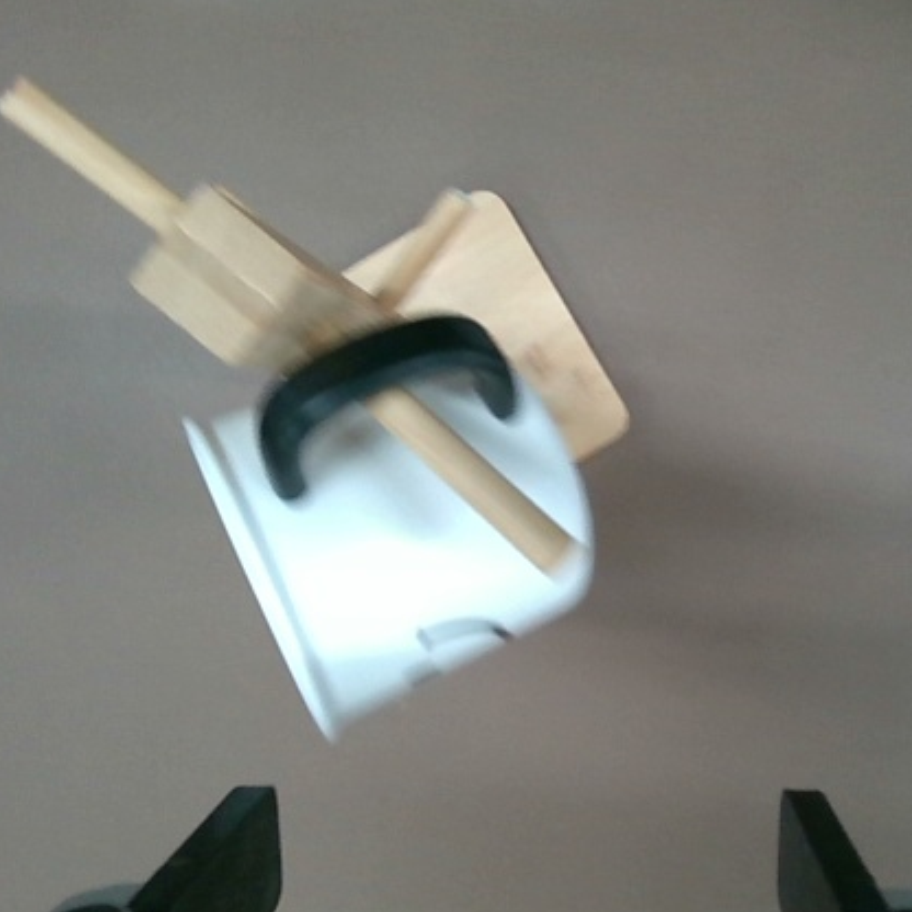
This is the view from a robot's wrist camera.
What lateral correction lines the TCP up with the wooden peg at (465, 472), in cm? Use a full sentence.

Compared with the fingertips, the wooden peg at (465, 472) sits off to the side by 1.6 cm to the left.

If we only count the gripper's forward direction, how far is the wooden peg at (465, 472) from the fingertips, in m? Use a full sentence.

The forward offset of the wooden peg at (465, 472) from the gripper's fingertips along the approach axis is 0.028 m.

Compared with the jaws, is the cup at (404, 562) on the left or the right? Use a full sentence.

Relative to my fingers, the cup at (404, 562) is on my left.

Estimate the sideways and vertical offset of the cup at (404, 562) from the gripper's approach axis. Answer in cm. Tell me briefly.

You'd move 3.5 cm to the left and 4.6 cm up.

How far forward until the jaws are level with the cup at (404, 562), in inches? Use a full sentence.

In the pointing direction, the distance still to close between the jaws and the cup at (404, 562) is 2.2 in.

